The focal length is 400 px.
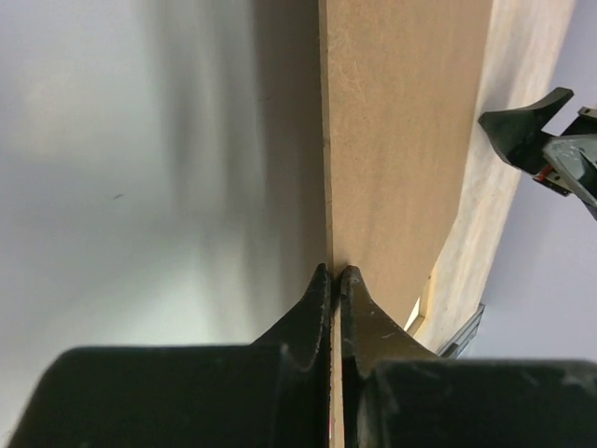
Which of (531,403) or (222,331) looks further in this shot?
(222,331)

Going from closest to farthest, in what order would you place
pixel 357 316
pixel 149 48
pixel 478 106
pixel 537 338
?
pixel 357 316 < pixel 149 48 < pixel 478 106 < pixel 537 338

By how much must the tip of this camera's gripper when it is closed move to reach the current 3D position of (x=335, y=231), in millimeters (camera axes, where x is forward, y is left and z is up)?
(-8, 2, 17)

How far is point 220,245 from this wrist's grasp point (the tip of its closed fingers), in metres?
0.052

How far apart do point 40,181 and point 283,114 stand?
0.094 m

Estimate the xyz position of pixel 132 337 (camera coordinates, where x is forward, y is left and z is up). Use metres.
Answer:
(0.149, 0.059, -0.040)

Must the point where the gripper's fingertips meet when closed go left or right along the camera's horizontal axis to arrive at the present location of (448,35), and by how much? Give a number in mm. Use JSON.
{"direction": "right", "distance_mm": 76}

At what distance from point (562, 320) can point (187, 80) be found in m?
0.880

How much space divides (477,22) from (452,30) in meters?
0.078

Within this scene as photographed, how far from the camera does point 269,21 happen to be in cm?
15.2

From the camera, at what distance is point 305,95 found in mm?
181

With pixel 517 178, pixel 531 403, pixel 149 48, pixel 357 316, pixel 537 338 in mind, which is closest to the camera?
pixel 531 403

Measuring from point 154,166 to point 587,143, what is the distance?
35.3 cm

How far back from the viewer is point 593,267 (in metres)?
0.716

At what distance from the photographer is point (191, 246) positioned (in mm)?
157

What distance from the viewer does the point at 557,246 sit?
0.751m

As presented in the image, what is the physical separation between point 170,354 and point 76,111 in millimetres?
100

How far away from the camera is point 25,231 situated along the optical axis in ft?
0.368

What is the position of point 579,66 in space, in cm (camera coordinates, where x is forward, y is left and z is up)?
(70.4, -52.9, 29.7)

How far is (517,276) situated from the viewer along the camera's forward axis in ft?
2.640

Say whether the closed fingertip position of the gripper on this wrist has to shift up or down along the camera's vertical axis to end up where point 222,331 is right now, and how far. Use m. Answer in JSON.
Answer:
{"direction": "down", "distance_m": 0.029}

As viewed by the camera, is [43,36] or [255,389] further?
[43,36]

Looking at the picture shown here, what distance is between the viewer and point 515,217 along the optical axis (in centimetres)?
79.3

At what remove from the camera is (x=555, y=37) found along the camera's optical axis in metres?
0.597

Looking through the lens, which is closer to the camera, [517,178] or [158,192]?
[158,192]

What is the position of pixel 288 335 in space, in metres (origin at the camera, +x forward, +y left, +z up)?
(0.085, 0.002, -0.023)

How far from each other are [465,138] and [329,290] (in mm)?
303
